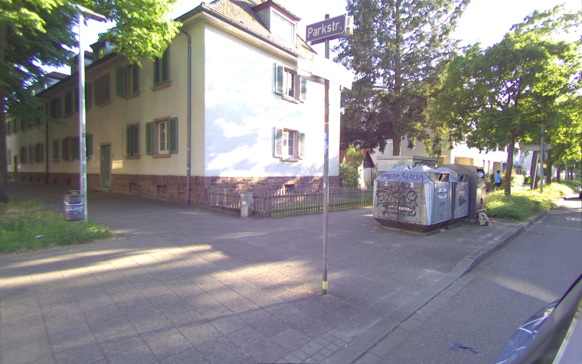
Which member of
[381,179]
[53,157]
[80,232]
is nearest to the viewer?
[80,232]

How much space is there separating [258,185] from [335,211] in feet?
12.2

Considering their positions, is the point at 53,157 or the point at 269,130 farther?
the point at 53,157

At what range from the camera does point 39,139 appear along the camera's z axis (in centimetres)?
2369

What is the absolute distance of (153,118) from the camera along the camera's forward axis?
12.9 meters

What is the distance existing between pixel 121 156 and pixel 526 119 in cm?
2118

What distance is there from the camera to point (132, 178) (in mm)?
14049

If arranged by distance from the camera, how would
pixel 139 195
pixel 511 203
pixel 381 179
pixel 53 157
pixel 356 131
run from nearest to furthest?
pixel 381 179 → pixel 511 203 → pixel 139 195 → pixel 53 157 → pixel 356 131

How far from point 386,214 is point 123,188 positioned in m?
12.5

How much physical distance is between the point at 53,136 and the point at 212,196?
1805cm

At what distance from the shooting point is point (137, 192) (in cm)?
1375

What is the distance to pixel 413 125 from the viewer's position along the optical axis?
25.2 metres

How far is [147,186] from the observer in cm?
1320

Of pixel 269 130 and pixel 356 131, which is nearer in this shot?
pixel 269 130

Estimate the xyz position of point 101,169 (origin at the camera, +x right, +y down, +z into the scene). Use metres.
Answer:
(-10.09, -0.48, 16.32)

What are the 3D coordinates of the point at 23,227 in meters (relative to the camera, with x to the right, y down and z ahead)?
(-5.51, 0.98, 6.29)

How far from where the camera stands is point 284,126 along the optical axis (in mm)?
14149

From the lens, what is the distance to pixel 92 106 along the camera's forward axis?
16.9 meters

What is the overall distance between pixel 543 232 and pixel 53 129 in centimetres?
2757

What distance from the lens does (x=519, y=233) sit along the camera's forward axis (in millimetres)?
7925

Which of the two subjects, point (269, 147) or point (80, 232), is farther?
point (269, 147)

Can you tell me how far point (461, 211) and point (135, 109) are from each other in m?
13.6

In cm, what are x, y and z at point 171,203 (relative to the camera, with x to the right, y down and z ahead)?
(-433, 90, 1124)
